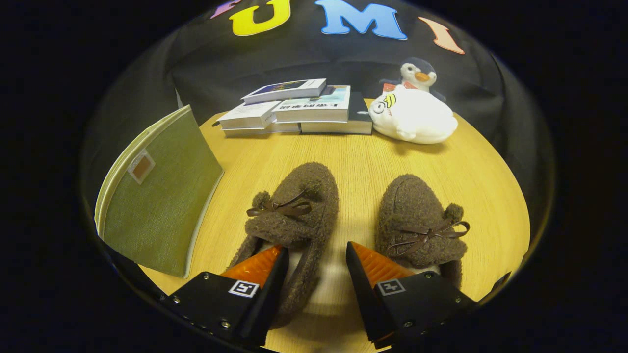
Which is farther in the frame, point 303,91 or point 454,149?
point 303,91

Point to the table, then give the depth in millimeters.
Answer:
(353,157), 281 millimeters

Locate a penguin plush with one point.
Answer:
(416, 72)

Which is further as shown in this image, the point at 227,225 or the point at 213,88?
the point at 213,88

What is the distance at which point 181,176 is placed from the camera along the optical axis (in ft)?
0.562

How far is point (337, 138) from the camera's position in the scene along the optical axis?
1.066ft

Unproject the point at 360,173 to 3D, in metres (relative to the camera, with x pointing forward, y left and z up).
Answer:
(0.254, -0.067, 0.017)

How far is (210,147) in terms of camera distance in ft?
1.272

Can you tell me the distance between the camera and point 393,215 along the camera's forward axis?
0.141 metres

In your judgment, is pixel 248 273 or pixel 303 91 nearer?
pixel 248 273

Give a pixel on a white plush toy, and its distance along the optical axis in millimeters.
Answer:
[414, 117], 237 millimeters

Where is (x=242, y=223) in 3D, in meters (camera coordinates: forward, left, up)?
(0.216, 0.115, -0.071)

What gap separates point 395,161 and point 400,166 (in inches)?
0.64

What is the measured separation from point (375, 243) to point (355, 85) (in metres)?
0.672

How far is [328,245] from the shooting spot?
0.184 meters

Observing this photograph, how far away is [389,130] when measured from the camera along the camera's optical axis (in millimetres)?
284

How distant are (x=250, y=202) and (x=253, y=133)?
0.234 metres

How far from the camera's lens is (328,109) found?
289mm

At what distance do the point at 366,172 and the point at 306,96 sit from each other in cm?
28.8

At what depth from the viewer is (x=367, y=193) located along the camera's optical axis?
0.746 feet

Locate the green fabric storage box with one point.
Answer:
(157, 206)
